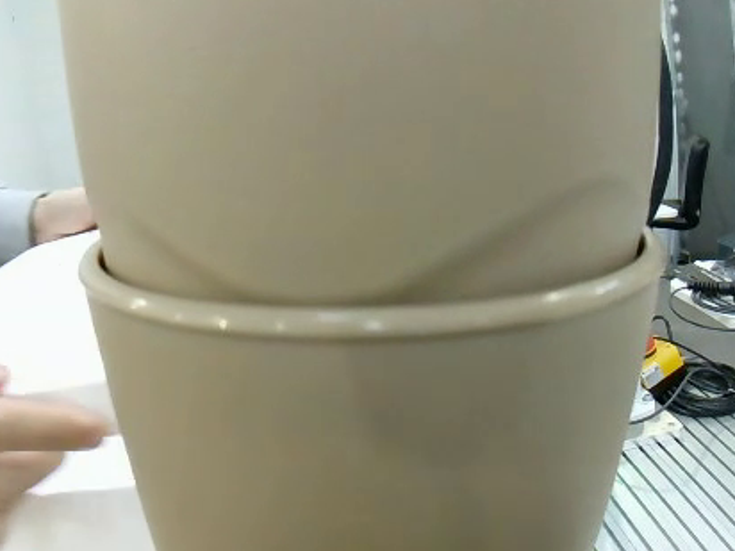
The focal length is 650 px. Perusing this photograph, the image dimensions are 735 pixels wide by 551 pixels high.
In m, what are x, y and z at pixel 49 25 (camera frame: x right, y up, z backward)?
(-1.693, 1.401, -3.057)

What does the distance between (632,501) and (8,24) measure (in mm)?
3397

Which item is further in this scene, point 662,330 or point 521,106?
point 662,330

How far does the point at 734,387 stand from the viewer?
91.6 centimetres

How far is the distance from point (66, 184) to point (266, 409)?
11.940ft

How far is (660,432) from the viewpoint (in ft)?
2.809

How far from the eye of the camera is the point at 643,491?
73.1 centimetres

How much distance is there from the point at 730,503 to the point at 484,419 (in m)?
0.799

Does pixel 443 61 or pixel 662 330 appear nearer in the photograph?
pixel 443 61

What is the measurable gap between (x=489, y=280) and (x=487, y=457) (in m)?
0.019

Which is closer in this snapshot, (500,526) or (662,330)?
(500,526)

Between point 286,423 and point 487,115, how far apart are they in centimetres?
3.4

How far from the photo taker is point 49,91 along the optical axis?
3.126m

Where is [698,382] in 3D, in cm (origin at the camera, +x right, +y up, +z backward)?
(53.6, -16.1, -94.2)

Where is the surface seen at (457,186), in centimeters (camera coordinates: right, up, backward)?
(0.8, 0.8, -5.5)

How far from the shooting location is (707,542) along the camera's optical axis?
2.027 feet

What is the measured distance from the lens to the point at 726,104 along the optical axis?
3604 millimetres

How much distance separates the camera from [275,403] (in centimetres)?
6.0

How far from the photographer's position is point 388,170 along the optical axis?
0.055 m

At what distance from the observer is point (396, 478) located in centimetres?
6.3
